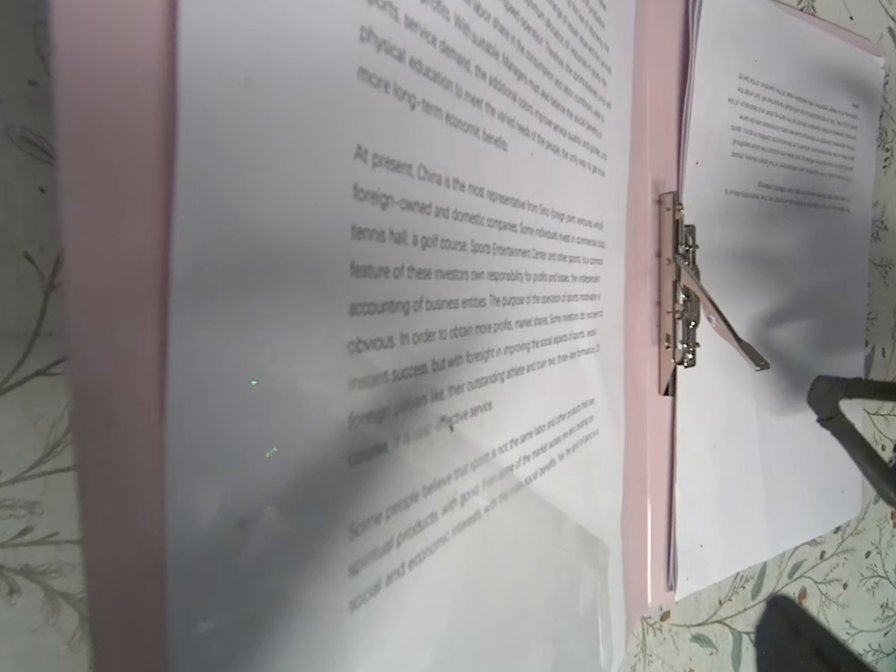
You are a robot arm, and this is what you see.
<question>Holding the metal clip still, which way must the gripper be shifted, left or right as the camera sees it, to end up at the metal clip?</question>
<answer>right</answer>
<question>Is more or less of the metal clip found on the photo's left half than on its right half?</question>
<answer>less</answer>
